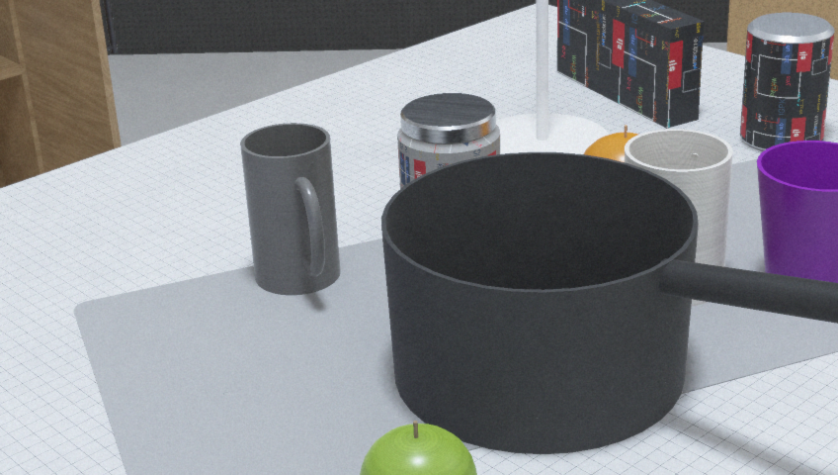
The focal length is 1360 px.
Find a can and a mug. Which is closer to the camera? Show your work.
Can: at (786, 79), depth: about 117.8 cm
Mug: at (291, 208), depth: about 98.7 cm
Compare the depths: 98.7 < 117.8
Answer: mug
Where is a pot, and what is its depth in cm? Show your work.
Location: (554, 338)
Endpoints: (389, 316), (807, 279)
Size in the image = sqrt((807 - 389)^2 + (316 - 279)^2) = 420 px
Physical size: about 26.1 cm
Depth = focal length * physical size / size in the image = 1360 * 26.1 / 420 = 84.5 cm
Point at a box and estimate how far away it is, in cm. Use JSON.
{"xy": [633, 55], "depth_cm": 129.3}
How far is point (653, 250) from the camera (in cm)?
92.9
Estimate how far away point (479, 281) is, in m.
0.985
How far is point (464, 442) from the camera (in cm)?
84.4
